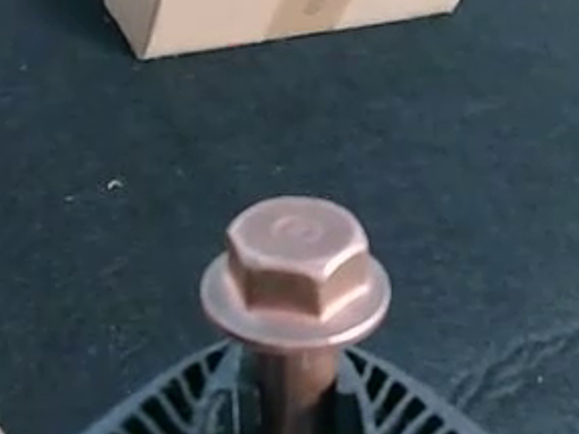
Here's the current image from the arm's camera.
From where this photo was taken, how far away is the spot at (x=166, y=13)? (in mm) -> 364 mm
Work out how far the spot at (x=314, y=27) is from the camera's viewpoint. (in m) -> 0.430 m
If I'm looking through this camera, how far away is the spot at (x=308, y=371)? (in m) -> 0.117 m
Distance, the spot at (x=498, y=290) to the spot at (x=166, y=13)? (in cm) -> 17.4 cm
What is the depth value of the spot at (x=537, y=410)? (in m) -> 0.349 m
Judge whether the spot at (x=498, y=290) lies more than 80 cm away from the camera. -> No
